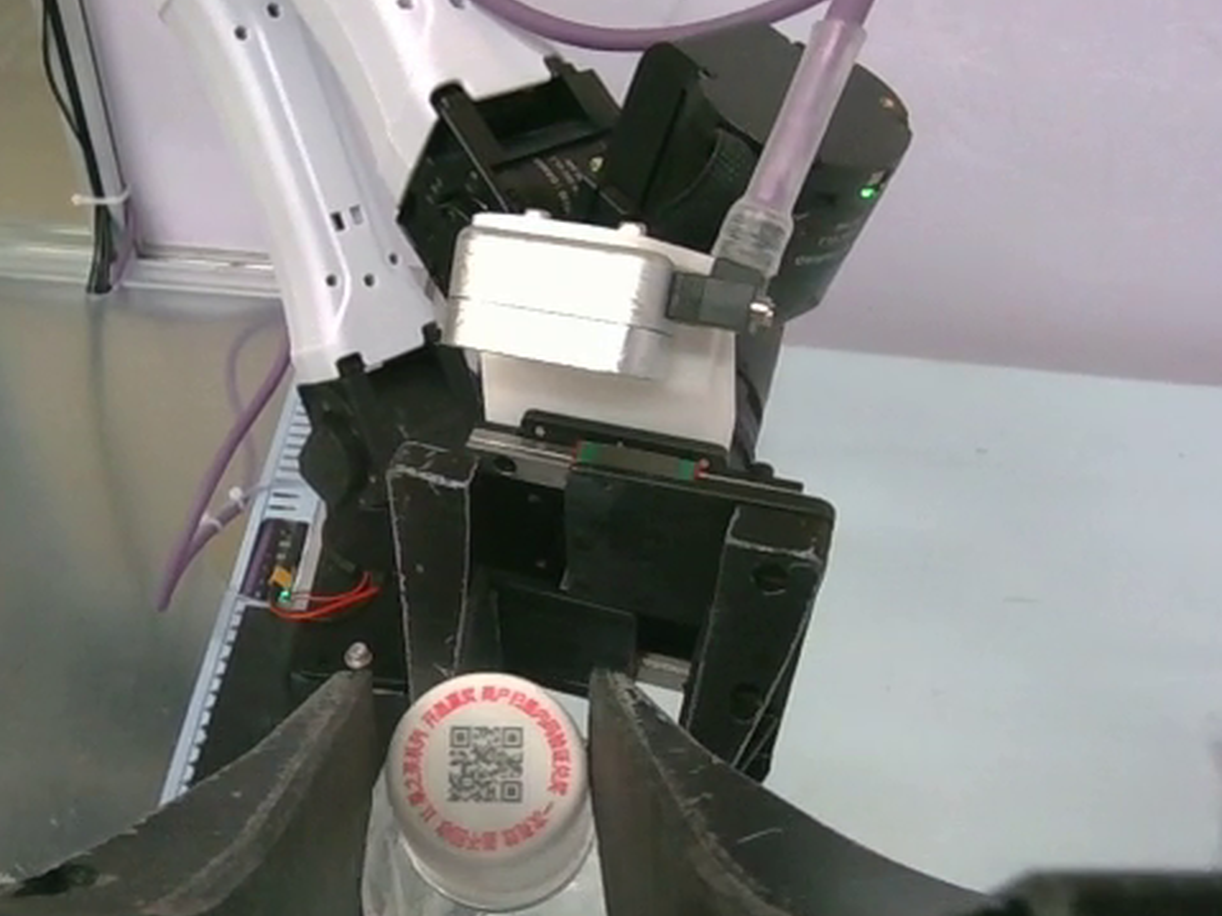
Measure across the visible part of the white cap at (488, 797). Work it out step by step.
Physical span ≈ 3.4 cm
Endpoints: (488, 674), (488, 909)
Span in the image = 909 - 674 = 235 px
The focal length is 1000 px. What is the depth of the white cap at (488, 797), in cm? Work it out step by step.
Distance = focal length * physical span / span in the image = 1000 * 3.4 / 235 = 14.5 cm
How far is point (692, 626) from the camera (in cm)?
26.2
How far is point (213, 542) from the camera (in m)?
0.603
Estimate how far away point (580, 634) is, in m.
0.276
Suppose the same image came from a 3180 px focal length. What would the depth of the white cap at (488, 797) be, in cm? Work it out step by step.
Distance = focal length * physical span / span in the image = 3180 * 3.4 / 235 = 46.0 cm
